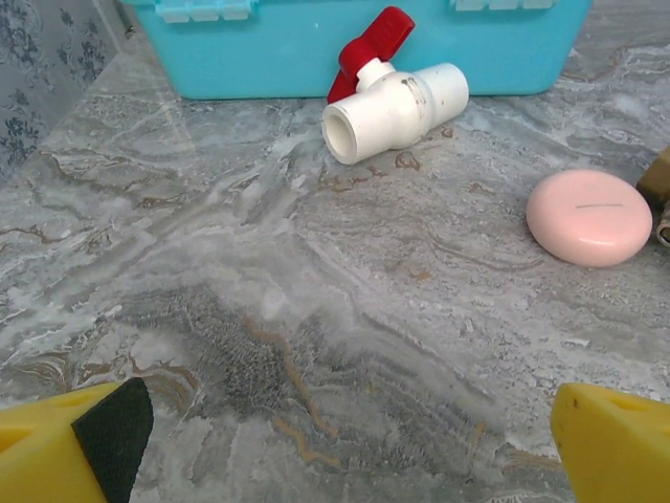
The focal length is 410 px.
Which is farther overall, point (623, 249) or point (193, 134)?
point (193, 134)

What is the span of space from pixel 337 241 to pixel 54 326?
5.25 inches

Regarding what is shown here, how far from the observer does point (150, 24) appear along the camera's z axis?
0.750 feet

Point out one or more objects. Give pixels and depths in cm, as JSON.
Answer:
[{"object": "pink disc", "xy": [588, 217], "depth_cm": 17.1}, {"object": "red handle", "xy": [369, 49], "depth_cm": 21.7}]

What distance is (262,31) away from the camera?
0.750 ft

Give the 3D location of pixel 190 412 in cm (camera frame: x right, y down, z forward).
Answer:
(-5.7, 6.1, 15.5)

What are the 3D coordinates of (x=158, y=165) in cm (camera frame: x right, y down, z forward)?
(-10.8, -5.2, 24.3)

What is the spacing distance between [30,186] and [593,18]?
1.329ft

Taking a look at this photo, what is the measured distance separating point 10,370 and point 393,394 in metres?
0.16

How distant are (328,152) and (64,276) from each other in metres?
0.15

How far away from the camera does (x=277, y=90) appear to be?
0.861 feet

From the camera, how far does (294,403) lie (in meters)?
0.15

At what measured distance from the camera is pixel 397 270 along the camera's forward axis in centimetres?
18.6

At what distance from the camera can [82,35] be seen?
14.08 inches

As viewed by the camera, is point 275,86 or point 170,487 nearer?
point 170,487

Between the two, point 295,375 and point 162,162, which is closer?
point 295,375

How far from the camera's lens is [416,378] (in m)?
0.16

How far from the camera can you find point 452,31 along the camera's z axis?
0.717ft
